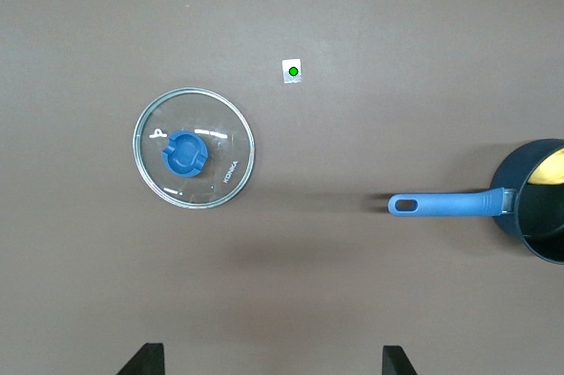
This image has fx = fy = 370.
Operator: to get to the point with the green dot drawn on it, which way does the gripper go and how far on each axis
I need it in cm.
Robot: 0.2 right, 22.7 up and 36.5 forward
